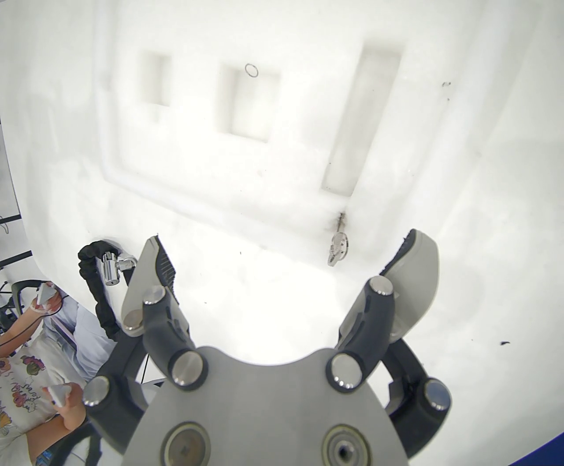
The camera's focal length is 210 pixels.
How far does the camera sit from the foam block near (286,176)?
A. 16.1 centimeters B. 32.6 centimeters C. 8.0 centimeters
A.
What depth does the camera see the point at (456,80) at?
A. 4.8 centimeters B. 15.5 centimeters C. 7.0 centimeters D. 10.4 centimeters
D.
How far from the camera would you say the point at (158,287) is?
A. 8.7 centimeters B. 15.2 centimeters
A.
